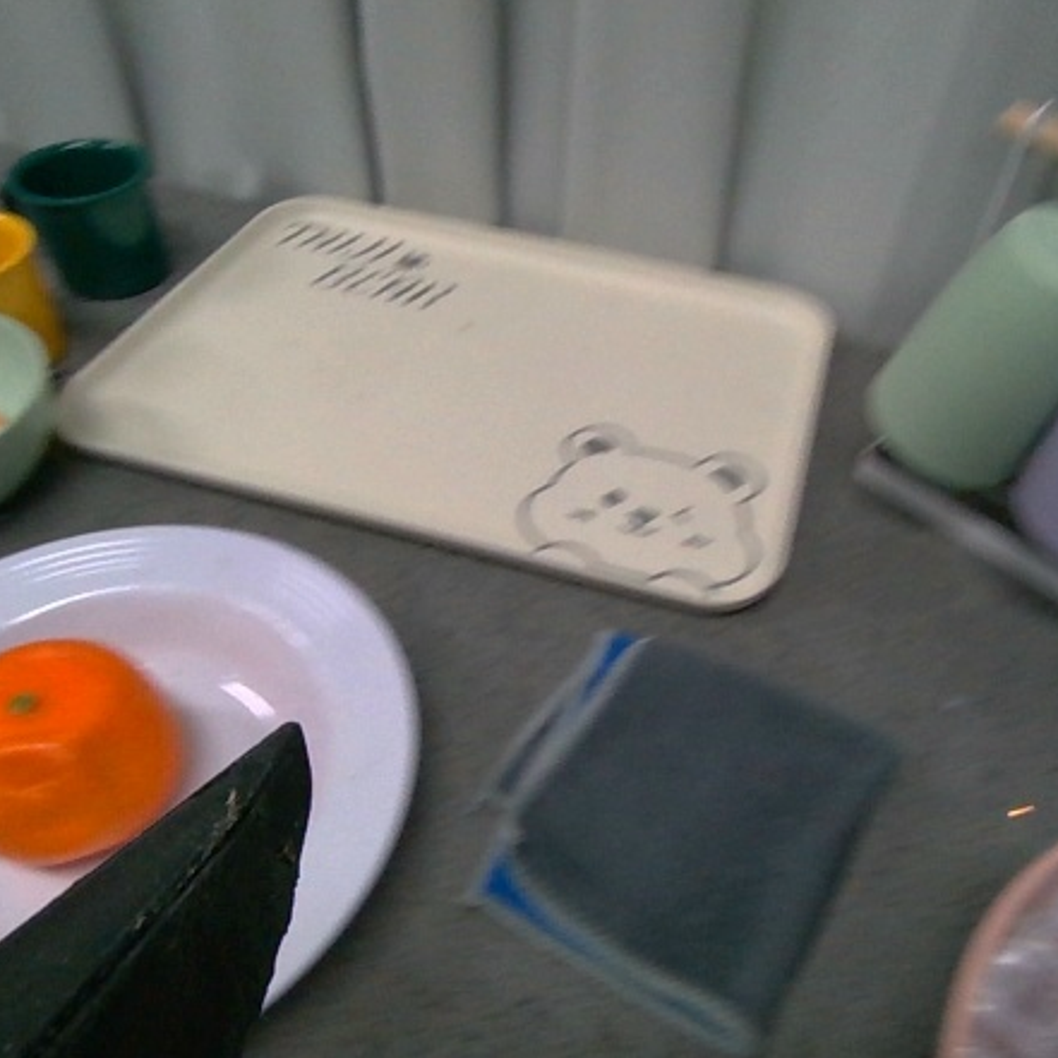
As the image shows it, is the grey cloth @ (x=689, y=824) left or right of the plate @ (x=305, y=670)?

right

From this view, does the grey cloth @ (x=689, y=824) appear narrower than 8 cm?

No

